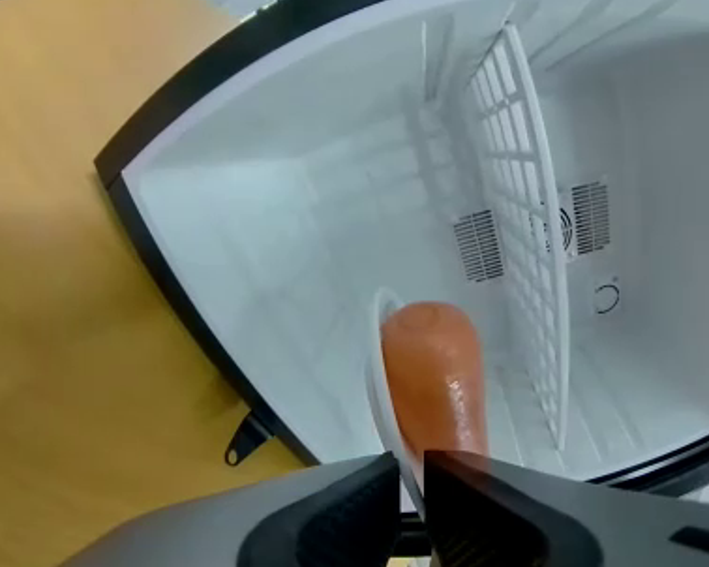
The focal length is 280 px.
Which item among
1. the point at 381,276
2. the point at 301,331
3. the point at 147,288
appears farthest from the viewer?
the point at 381,276

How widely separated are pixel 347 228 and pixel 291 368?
0.613 feet

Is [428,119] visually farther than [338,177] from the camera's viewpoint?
No

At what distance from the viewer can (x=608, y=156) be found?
237 mm

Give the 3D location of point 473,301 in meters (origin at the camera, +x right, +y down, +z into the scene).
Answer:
(0.159, 0.022, 0.356)

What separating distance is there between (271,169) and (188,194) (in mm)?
109

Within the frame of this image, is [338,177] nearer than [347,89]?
No

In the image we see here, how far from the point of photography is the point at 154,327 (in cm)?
18.5

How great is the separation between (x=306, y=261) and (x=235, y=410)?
15.3 cm

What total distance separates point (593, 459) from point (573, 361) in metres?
0.147

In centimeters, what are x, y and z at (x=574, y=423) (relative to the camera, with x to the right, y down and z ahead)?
(24.0, 15.4, 23.0)

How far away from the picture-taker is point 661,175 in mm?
183

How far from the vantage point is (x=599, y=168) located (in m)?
0.245

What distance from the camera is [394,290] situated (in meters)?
0.369

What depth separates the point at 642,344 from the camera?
0.254 metres

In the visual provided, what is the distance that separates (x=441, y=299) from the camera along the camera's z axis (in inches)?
14.32

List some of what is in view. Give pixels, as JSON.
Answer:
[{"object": "sausage", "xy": [434, 382]}, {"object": "wire shelf", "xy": [522, 229]}, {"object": "plate", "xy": [377, 382]}]

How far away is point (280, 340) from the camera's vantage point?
0.226 m
